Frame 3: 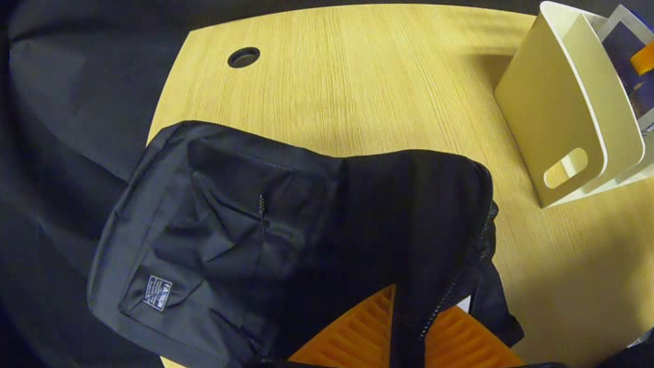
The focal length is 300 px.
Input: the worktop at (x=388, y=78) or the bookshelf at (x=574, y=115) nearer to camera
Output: the bookshelf
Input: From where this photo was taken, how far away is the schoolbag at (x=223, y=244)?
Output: roughly 0.309 meters
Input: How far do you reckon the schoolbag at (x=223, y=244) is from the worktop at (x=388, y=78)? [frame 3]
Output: roughly 0.336 meters
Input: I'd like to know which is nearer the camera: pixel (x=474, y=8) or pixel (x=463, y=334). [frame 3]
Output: pixel (x=463, y=334)
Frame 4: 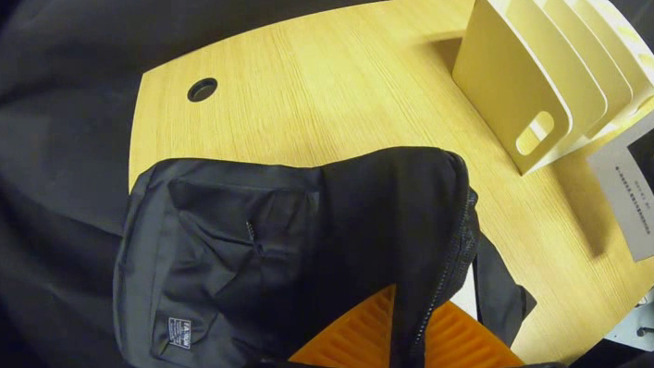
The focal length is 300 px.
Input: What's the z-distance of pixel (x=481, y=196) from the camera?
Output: roughly 0.328 meters
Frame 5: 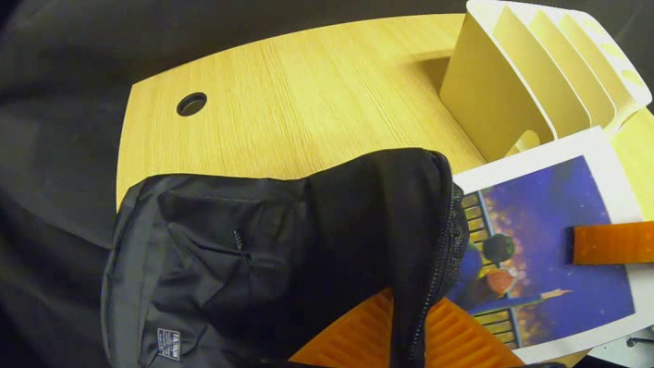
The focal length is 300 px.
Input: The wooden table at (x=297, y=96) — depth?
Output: roughly 0.447 meters
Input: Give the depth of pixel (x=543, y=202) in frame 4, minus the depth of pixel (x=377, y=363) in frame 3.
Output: 0.231 meters
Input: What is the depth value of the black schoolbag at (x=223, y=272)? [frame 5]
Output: roughly 0.298 meters
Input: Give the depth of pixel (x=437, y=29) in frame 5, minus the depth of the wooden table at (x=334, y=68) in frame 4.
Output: 0.084 meters
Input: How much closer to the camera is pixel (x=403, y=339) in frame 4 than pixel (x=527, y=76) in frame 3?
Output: 0.193 meters
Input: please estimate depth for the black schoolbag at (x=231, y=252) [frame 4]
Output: roughly 0.305 meters
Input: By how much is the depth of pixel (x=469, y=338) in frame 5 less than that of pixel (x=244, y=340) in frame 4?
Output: 0.181 meters
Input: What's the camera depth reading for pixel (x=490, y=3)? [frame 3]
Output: roughly 0.431 meters
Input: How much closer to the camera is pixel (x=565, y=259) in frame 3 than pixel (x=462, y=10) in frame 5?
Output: 0.253 meters
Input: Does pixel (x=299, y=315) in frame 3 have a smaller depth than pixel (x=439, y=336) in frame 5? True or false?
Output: false
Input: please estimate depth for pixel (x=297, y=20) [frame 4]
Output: roughly 0.497 meters
